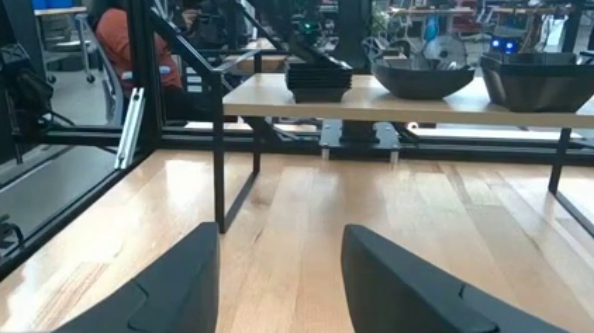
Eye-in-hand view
viewer distance to the surface at (152, 158): 0.742 metres
Euclidean the surface at (327, 277)–the surface at (428, 172): 0.324 metres
which farther the surface at (327, 277) or the surface at (203, 169): the surface at (203, 169)
3D dist the surface at (152, 158) to the surface at (366, 28): 0.389 metres
the surface at (428, 172) camera range: 0.699 metres
less depth (the surface at (400, 208) vs the surface at (366, 28)): the surface at (400, 208)
